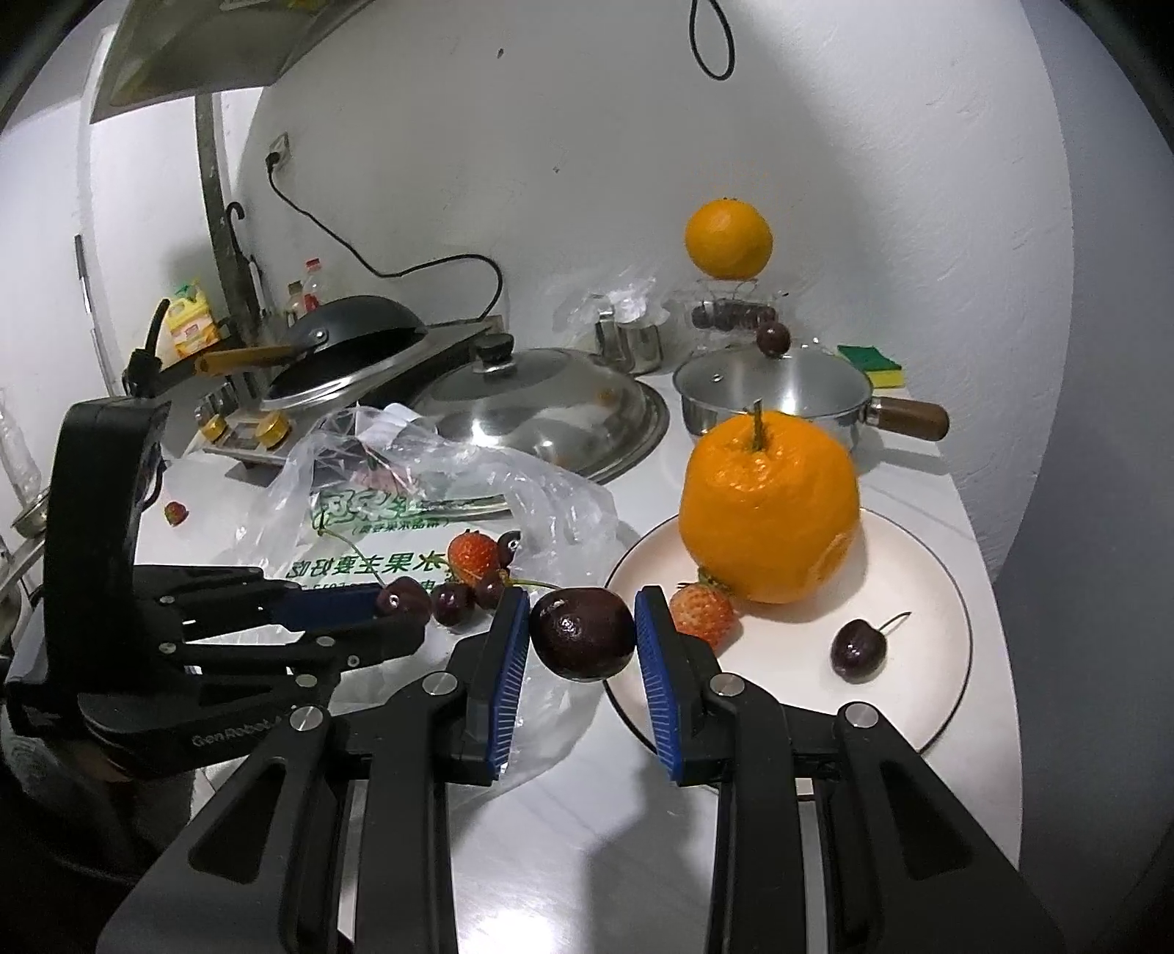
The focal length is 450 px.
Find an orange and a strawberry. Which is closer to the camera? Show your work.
Orange: pixel (772, 518), depth ≈ 17.3 cm
Strawberry: pixel (470, 551), depth ≈ 27.1 cm
Depths: 17.3 < 27.1
Answer: orange
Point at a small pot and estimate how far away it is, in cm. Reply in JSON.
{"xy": [813, 385], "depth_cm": 32.3}
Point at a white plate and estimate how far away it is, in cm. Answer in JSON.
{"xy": [890, 574], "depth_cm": 20.6}
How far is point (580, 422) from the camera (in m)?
0.392
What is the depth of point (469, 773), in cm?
6.2
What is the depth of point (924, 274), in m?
0.412
